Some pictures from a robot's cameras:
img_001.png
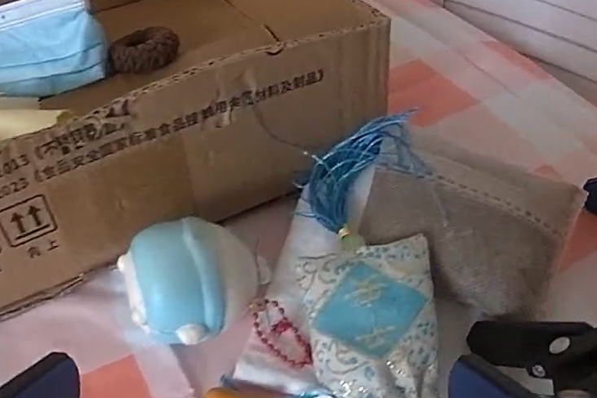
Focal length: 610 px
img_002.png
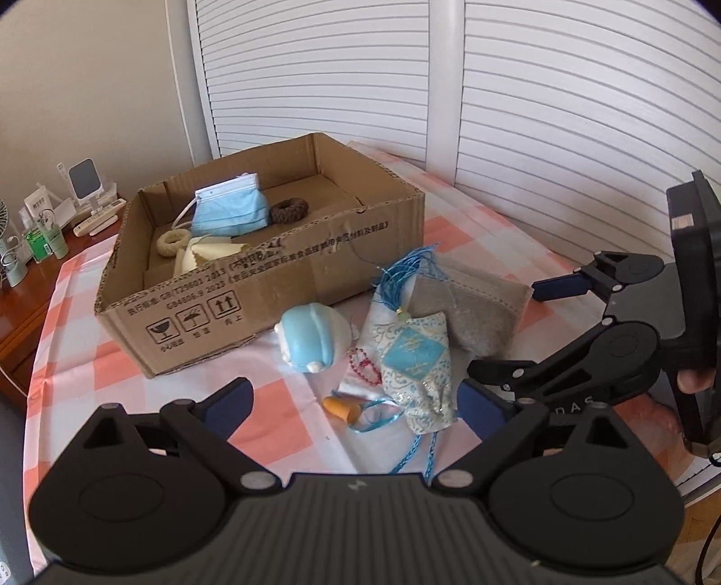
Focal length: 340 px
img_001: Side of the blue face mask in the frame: left.
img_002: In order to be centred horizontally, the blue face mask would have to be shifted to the right.
